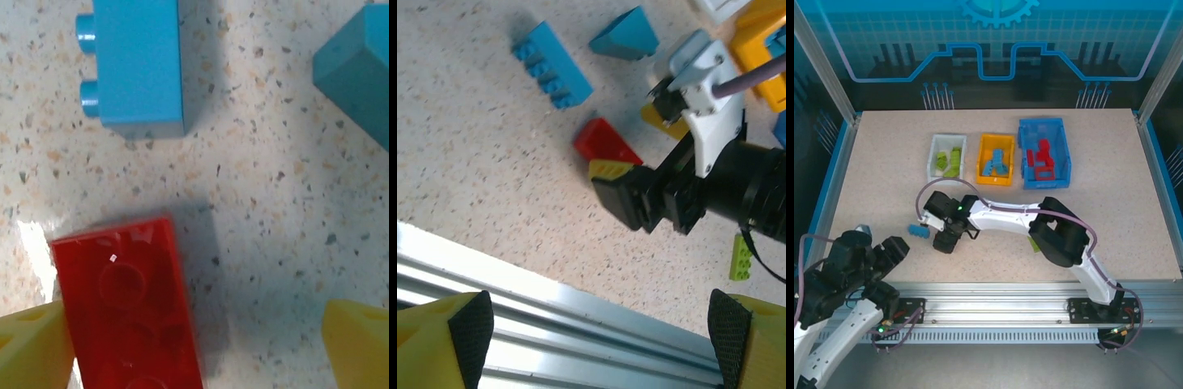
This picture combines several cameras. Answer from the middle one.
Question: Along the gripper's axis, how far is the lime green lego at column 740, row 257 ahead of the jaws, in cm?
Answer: 29.2

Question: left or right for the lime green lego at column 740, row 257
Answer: right

